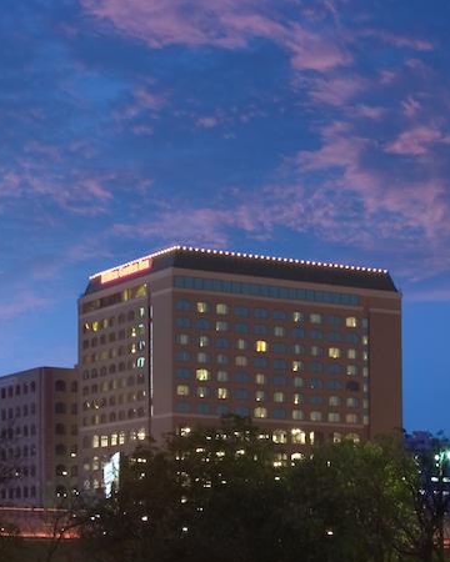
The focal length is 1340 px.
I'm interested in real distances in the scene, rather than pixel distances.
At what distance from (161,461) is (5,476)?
40.8ft

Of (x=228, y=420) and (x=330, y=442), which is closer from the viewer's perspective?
(x=330, y=442)

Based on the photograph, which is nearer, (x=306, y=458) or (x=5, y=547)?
(x=306, y=458)

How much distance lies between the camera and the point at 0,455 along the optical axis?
51.5 metres

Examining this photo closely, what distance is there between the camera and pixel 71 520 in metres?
69.2

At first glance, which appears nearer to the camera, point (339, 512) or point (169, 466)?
point (339, 512)

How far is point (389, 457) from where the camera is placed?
4433cm

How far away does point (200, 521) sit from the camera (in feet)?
167

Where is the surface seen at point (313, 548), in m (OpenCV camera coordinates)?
(3.04, 9.27, 46.34)

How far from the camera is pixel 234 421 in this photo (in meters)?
61.9

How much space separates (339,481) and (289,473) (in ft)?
14.1

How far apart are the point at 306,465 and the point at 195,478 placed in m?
11.4

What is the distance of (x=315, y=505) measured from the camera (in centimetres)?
4598

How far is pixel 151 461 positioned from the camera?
6431 cm

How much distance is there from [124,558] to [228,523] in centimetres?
1578

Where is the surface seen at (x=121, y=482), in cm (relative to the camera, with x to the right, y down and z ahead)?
(-511, 1001, 6647)

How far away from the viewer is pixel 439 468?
139 feet

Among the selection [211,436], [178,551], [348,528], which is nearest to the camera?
[348,528]

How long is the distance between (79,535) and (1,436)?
60.0 ft

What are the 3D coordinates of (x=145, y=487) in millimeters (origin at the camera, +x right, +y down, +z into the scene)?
(-3680, 9603, 62203)

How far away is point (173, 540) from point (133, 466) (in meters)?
15.1

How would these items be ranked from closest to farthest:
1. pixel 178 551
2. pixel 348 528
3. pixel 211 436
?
1. pixel 348 528
2. pixel 178 551
3. pixel 211 436

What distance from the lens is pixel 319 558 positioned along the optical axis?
46022 millimetres
